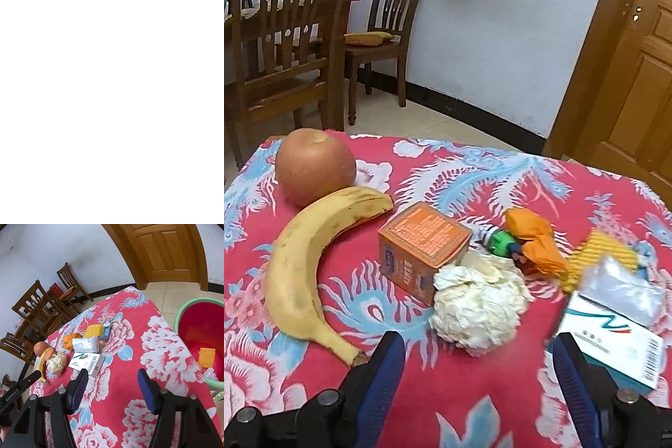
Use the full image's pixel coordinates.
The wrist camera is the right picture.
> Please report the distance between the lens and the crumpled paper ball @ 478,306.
16.1 cm
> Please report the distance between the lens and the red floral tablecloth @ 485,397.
16.3 cm
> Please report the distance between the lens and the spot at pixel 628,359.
16.7 cm
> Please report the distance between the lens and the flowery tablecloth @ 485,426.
14.9 cm
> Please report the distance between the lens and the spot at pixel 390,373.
9.6 cm
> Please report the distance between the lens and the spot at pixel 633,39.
106.1 cm
